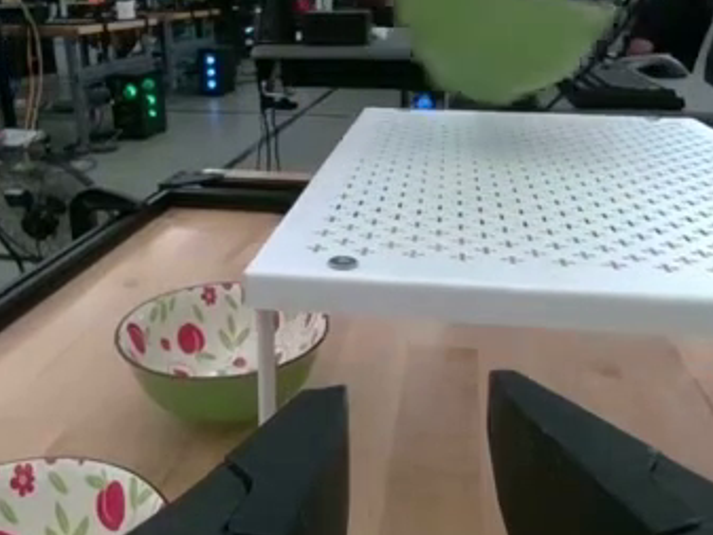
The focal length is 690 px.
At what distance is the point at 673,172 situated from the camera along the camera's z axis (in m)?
0.333

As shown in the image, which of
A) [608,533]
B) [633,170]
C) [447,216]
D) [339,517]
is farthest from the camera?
[633,170]

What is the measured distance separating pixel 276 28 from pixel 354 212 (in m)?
0.977

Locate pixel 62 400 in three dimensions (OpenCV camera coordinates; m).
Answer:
(-0.184, 0.083, 0.423)

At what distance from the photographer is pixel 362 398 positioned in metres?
0.432

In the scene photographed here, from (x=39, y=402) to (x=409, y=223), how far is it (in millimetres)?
290

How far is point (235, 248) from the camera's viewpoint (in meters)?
0.676

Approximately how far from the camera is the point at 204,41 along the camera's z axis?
230.62 inches

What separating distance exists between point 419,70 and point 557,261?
94.9 centimetres

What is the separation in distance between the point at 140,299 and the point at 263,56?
2.354ft

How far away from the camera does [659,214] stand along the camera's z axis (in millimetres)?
273

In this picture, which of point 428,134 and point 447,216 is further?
point 428,134

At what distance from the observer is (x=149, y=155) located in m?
4.500

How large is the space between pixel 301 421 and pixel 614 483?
0.123ft

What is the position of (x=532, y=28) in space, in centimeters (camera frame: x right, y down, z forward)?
(9.1, -12.4, 35.8)

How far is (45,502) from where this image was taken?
27.7cm

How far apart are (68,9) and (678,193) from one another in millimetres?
5242

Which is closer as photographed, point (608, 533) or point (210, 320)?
point (608, 533)

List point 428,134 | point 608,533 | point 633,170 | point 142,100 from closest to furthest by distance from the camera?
point 608,533, point 633,170, point 428,134, point 142,100

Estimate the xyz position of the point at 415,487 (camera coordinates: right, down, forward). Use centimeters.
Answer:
(3.0, 11.4, 35.3)

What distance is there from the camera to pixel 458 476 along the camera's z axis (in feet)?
1.189

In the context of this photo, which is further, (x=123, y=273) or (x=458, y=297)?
(x=123, y=273)

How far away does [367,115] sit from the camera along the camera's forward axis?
0.485 m
